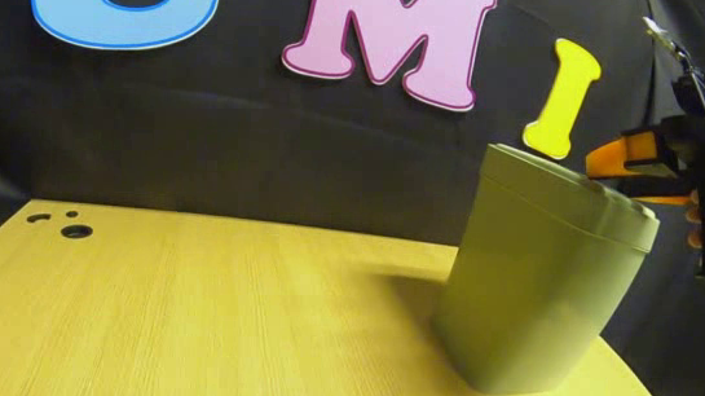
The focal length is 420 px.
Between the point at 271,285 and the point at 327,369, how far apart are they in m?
0.191

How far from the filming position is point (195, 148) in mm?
653

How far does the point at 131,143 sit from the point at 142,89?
0.356 ft

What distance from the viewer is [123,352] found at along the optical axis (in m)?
0.341

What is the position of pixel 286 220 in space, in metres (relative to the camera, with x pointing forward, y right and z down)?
(0.782, -0.126, 0.049)

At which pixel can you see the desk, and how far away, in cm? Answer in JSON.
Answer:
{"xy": [176, 343], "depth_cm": 38.7}

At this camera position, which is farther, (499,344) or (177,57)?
(177,57)

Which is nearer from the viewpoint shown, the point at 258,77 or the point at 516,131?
the point at 258,77

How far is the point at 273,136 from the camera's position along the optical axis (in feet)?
2.246

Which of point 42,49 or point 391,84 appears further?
point 391,84

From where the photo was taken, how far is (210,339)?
1.354ft

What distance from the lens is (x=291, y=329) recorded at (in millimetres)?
485

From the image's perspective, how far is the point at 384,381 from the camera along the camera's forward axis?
43.8 centimetres

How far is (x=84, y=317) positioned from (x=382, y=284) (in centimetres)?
47.0

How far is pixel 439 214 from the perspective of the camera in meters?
0.839

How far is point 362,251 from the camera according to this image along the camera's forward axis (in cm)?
79.8

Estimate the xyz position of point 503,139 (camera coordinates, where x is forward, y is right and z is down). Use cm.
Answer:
(79.8, 31.6, -14.2)

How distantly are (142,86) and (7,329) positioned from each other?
455 millimetres

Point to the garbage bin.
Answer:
(537, 284)
